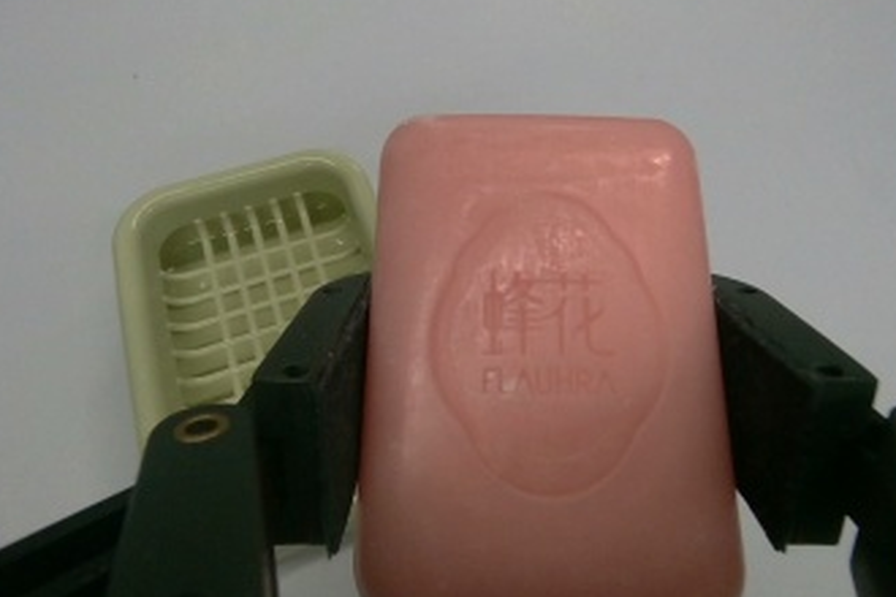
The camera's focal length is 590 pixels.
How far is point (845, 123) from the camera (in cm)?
26.8
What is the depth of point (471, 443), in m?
0.07
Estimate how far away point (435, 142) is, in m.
0.08
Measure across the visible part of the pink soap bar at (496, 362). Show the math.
Actual size ≈ 4.4 cm
Edges: (370, 362), (718, 362)
Size in pixels = 718 − 370 = 348 px
